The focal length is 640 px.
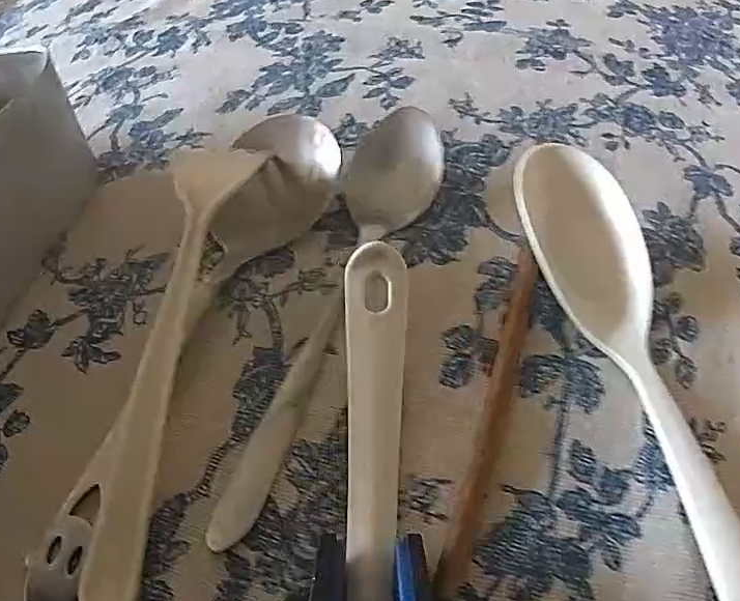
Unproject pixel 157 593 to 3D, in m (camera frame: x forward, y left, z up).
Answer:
(0.124, 0.047, -0.063)

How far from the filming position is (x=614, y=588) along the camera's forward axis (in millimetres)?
117

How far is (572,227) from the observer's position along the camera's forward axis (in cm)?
16.8

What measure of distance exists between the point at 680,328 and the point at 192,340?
13.2cm

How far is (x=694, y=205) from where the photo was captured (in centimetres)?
19.0

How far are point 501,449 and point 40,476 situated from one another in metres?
0.116

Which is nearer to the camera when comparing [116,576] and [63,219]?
[116,576]

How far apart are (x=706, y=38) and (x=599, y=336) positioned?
8.61 inches

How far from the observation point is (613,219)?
167 mm

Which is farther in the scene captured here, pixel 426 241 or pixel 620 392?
pixel 426 241

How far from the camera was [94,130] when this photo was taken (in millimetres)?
251

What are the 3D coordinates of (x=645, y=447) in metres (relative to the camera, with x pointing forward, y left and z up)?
(0.137, -0.065, -0.033)

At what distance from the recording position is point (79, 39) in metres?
0.322

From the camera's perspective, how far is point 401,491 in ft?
0.445

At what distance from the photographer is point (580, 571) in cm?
12.0

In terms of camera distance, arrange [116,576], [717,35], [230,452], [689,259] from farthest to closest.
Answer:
[717,35] → [689,259] → [230,452] → [116,576]

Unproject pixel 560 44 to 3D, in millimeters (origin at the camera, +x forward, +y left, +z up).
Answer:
(257, -82, 115)

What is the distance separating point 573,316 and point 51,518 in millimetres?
141

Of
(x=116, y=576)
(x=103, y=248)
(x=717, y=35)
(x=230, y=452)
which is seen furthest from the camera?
(x=717, y=35)

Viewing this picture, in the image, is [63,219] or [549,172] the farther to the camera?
[63,219]

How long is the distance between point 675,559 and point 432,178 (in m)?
0.125

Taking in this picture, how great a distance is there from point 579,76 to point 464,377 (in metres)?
0.159

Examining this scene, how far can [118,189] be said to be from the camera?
8.67 inches
